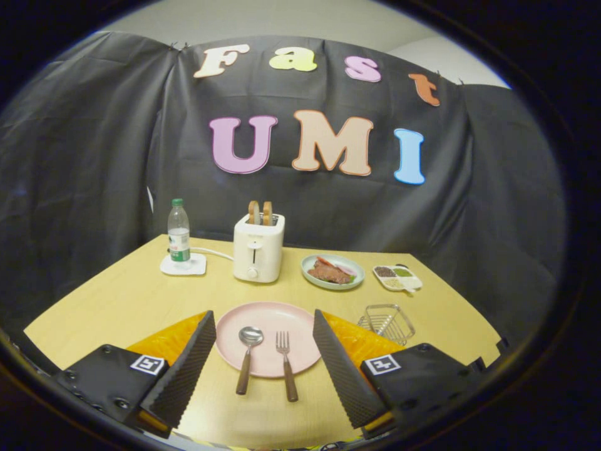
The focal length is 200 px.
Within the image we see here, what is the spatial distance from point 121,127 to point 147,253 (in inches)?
26.46

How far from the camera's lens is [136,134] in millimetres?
608

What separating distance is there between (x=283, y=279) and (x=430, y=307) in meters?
0.445

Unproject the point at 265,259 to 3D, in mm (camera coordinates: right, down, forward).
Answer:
(-86, 95, 495)

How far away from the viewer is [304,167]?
2.758 ft

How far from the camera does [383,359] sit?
67 mm

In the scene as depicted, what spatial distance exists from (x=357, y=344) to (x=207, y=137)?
0.953 meters

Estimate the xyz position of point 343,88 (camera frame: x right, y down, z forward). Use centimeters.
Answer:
(23.2, -73.0, 73.2)

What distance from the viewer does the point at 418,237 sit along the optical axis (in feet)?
3.073

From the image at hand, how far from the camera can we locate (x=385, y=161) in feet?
2.782

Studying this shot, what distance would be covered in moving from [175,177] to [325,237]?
0.760 m

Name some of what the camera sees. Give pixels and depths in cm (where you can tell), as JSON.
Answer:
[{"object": "yellow table", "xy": [129, 300], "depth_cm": 31.1}, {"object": "spoon", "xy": [246, 357], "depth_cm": 25.0}, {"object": "small divided tray", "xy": [397, 276], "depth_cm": 61.4}, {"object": "wire cutlery holder", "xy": [387, 322]}, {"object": "fork", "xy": [285, 364], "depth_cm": 25.0}, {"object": "water bottle", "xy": [179, 233]}]

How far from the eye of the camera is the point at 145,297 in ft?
1.136

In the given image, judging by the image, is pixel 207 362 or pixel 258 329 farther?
pixel 258 329

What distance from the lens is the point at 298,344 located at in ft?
1.026

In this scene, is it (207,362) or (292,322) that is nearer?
(207,362)

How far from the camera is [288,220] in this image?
0.904 m

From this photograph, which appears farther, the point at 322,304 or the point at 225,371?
the point at 322,304
